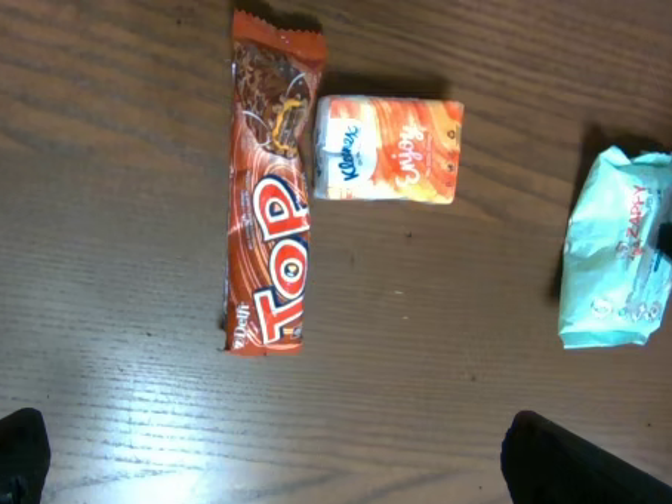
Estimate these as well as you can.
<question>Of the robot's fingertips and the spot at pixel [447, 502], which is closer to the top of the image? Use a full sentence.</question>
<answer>The robot's fingertips are closer to the top edge than the spot at pixel [447, 502].</answer>
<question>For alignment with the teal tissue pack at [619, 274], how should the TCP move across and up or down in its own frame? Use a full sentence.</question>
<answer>In the end effector's frame, pointing the fingers straight at the teal tissue pack at [619, 274] calls for a shift of 217 mm to the right and 63 mm down.</answer>
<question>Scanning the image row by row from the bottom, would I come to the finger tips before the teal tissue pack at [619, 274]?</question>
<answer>Yes.</answer>
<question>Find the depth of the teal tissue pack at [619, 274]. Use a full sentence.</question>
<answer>Along the camera's viewing axis, the teal tissue pack at [619, 274] is 299 mm out.</answer>
